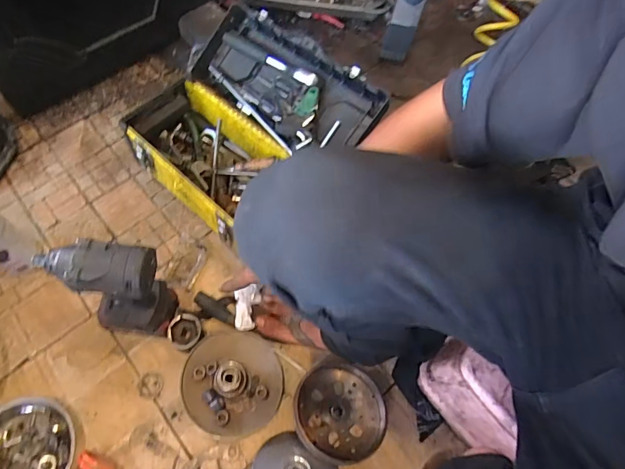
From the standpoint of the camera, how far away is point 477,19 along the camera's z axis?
1.112m

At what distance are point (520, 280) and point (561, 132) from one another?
0.122 meters

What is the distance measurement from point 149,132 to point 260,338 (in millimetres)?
434

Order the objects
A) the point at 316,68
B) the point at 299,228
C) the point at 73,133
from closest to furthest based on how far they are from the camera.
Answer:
the point at 299,228 < the point at 316,68 < the point at 73,133

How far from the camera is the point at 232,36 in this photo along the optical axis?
770mm

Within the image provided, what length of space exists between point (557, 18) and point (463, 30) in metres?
0.892

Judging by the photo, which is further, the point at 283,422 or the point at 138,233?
the point at 138,233

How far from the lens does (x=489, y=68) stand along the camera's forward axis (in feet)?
1.198

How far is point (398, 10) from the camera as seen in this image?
87.7cm

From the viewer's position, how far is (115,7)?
31.29 inches

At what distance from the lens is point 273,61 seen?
0.751 metres

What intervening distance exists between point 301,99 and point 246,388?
0.490 m

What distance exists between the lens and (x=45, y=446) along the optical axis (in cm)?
56.6

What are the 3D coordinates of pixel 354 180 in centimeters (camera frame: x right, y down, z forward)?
(2.4, -3.5, 26.4)

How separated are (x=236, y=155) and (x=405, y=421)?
547mm

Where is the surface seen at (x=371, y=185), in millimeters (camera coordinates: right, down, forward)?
(36, -32, 268)

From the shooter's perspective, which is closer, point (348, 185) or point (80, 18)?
point (348, 185)

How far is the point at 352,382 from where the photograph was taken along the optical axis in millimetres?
671

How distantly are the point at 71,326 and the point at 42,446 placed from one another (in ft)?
0.595

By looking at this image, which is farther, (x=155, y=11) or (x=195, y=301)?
(x=155, y=11)

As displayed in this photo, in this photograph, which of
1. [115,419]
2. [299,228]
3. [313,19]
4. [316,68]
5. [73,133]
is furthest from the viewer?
[313,19]

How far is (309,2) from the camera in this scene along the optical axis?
0.958 m

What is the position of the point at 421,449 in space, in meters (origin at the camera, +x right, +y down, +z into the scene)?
(0.155, 0.316, 0.660)
